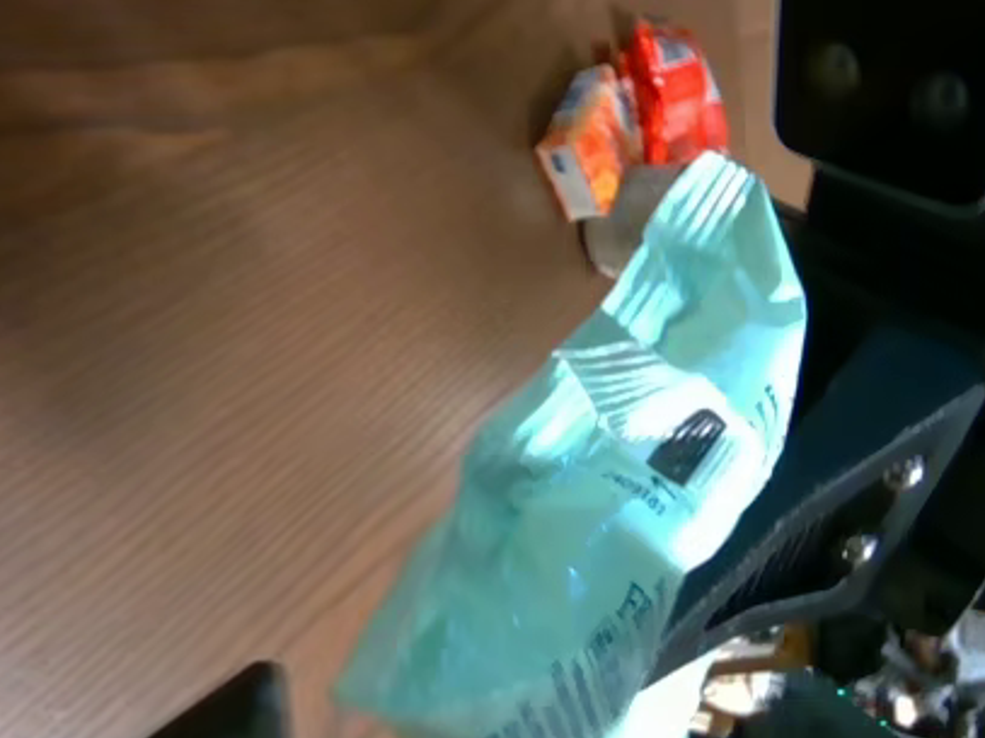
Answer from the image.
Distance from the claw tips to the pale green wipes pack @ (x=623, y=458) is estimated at 3.4 cm.
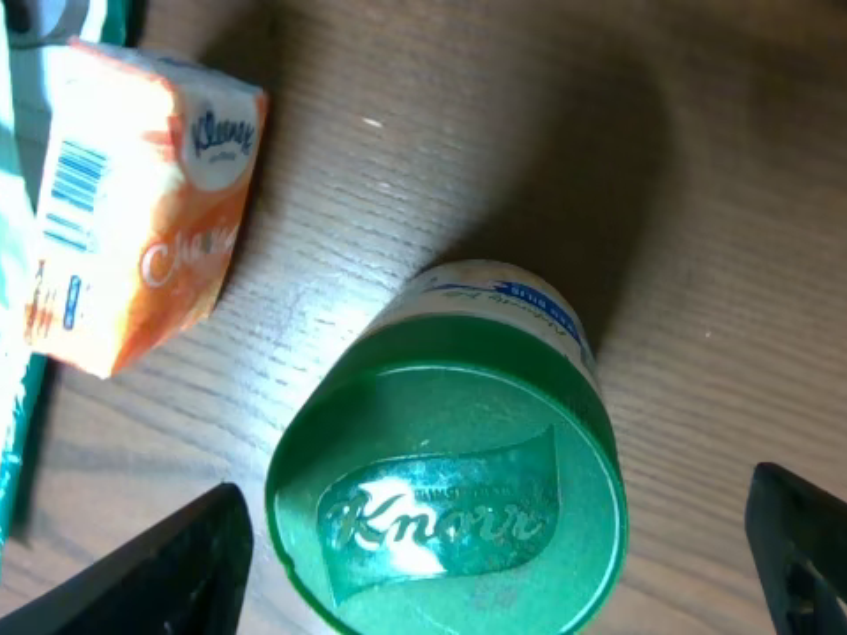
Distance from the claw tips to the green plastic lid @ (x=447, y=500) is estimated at 0.8 cm.
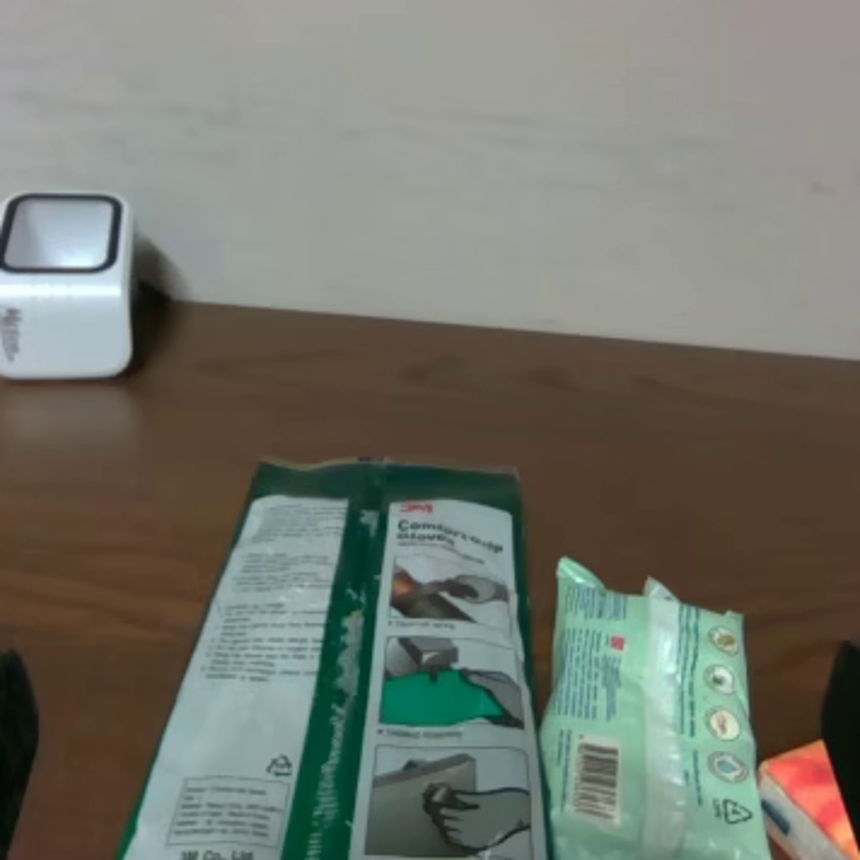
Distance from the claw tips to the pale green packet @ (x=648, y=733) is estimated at 21.2 cm.
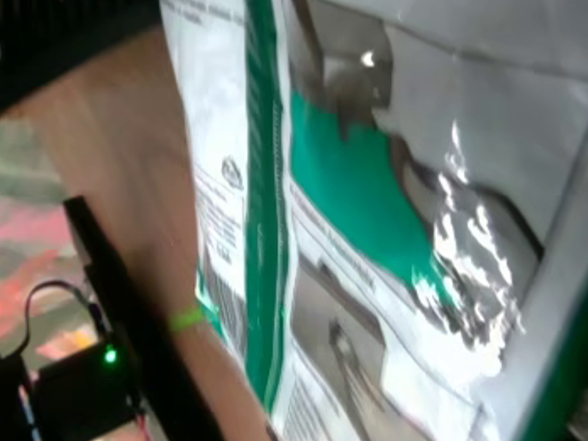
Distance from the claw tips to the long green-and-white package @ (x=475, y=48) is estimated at 6.6 cm.
